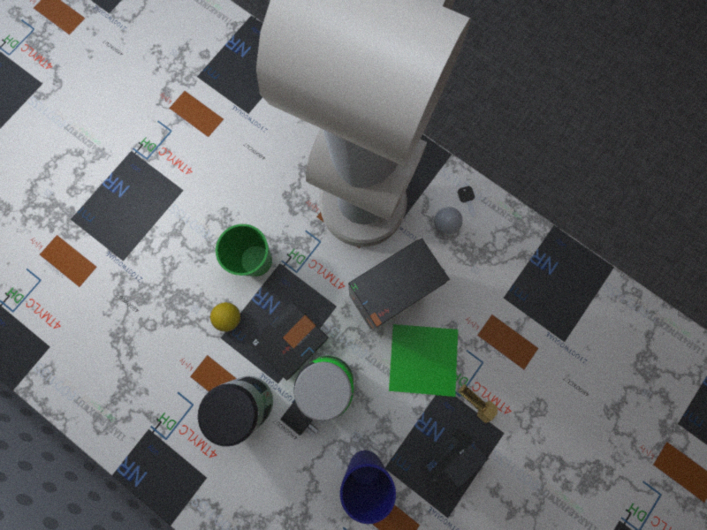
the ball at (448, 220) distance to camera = 63.4 centimetres.
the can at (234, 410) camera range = 52.5 centimetres.
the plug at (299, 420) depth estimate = 59.6 centimetres.
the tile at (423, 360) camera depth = 63.9 centimetres.
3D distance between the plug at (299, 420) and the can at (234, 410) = 10.7 centimetres.
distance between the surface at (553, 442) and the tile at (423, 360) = 21.9 centimetres.
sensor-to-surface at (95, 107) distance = 70.6 centimetres.
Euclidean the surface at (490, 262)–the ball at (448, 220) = 10.1 centimetres.
